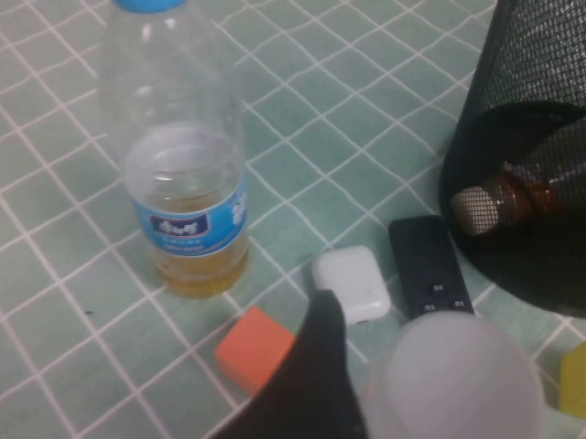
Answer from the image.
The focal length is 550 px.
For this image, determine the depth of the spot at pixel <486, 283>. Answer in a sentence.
It's 46.1 cm away.
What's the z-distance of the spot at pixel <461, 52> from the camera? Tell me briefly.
Estimated at 67.8 cm.
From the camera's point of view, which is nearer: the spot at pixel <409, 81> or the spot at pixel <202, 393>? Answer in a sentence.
The nearer one is the spot at pixel <202, 393>.
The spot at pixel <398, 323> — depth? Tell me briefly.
Around 42.9 cm.
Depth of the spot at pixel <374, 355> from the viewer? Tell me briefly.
About 41.2 cm.
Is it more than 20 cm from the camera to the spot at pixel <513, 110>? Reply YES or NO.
YES
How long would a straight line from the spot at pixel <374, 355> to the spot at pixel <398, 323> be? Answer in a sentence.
I get 3.4 cm.
